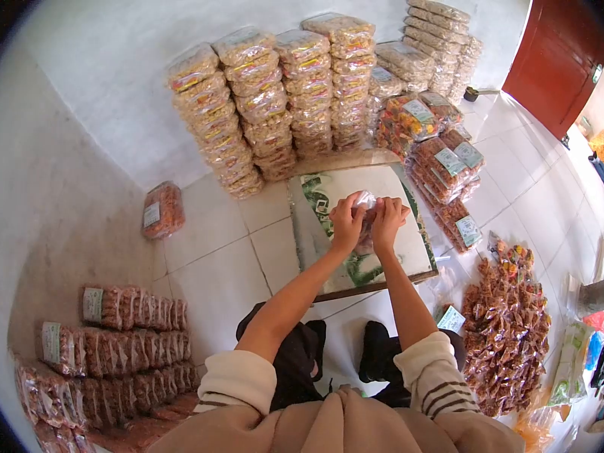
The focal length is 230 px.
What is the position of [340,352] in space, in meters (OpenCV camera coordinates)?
(0.121, 0.406, 0.660)

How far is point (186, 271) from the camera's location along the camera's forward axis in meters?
0.853

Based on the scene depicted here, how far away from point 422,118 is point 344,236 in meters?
0.608

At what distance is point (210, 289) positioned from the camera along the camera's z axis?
0.817 meters

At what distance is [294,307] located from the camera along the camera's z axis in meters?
0.335

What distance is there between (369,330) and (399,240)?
0.307m

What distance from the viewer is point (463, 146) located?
0.675 metres

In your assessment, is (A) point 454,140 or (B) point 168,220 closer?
(A) point 454,140

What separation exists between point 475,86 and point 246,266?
1923 millimetres

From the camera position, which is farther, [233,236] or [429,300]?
[233,236]

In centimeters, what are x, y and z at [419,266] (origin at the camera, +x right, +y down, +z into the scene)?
(33.5, 11.3, 59.3)

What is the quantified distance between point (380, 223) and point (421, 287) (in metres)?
0.441

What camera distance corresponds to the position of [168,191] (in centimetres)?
91.9

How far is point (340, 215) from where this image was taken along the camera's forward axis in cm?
44.5

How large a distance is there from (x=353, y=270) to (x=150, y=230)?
0.845 metres

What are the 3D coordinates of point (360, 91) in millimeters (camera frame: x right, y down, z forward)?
(201, -474, 695)

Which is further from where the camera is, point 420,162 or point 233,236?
point 233,236

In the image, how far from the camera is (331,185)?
2.328 ft

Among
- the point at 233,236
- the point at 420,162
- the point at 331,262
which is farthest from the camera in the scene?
the point at 233,236

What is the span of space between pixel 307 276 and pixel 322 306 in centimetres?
39.3

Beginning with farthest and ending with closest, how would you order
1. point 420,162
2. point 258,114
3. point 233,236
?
point 233,236, point 420,162, point 258,114

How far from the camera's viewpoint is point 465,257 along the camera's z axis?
73.5 centimetres

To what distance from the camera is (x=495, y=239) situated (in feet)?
2.452
